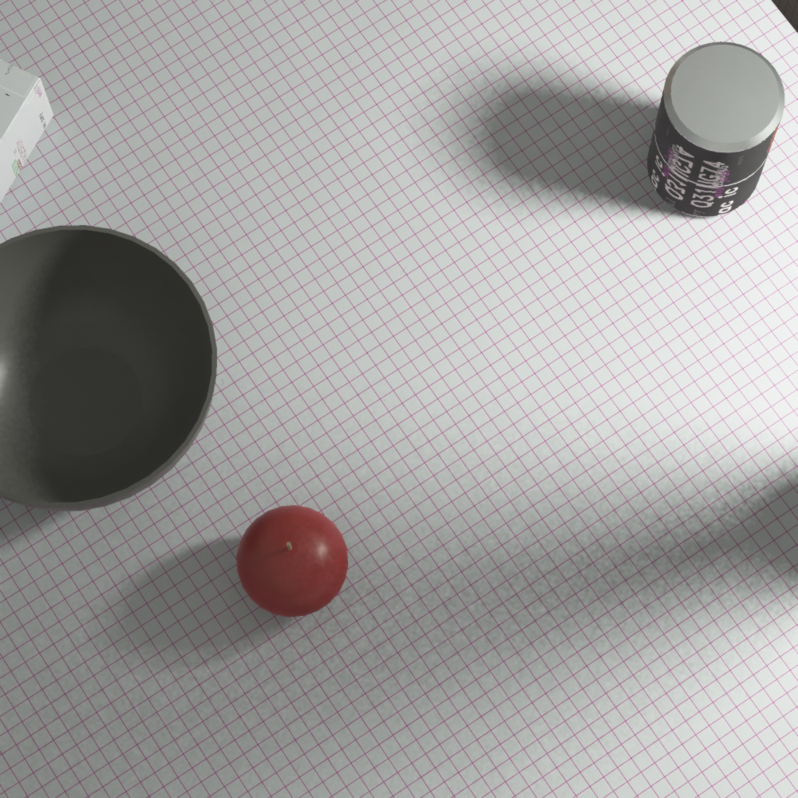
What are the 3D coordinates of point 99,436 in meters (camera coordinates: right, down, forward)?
(-0.188, 0.024, 1.403)

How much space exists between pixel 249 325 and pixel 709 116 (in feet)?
1.05

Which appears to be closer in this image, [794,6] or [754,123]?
[754,123]

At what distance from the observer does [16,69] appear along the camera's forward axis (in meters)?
1.42

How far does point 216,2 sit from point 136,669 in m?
0.46

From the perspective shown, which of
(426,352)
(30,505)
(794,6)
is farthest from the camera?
(794,6)

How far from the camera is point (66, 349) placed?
1.42 meters

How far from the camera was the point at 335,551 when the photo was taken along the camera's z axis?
4.365 feet

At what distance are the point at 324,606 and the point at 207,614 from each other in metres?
0.08

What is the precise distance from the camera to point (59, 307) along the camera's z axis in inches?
55.73

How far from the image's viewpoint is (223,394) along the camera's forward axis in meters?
1.42

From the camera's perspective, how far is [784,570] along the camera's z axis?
1.38m

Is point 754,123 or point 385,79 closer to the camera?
point 754,123

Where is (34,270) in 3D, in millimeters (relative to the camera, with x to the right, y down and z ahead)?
(-228, -80, 1395)

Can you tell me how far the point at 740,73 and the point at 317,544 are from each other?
38.5 centimetres

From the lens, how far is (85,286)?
1.41m

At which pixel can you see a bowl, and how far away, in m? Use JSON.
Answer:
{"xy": [96, 367], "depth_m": 1.417}

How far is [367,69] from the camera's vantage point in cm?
148.5
